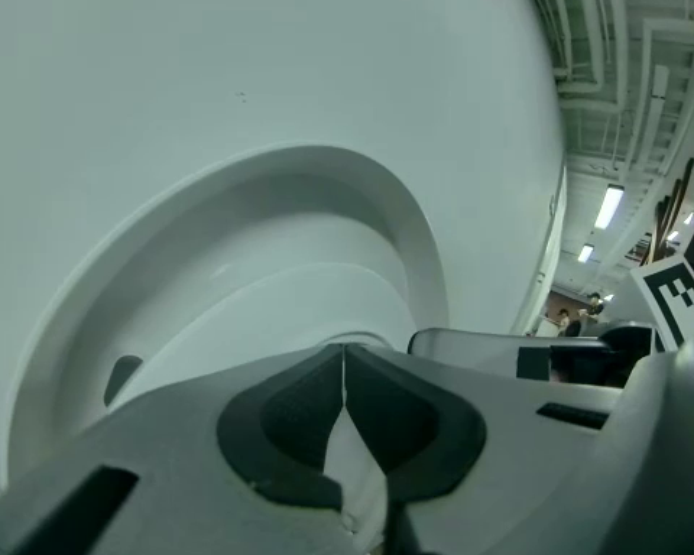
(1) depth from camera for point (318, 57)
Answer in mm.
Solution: 112 mm.
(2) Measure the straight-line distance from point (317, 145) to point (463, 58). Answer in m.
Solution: That's roughly 0.33 m.
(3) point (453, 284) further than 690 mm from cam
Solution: no
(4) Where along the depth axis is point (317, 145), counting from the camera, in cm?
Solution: I'd say 11 cm.
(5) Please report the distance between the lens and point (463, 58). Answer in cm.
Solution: About 20 cm from the camera.
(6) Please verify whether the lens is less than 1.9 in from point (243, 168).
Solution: no
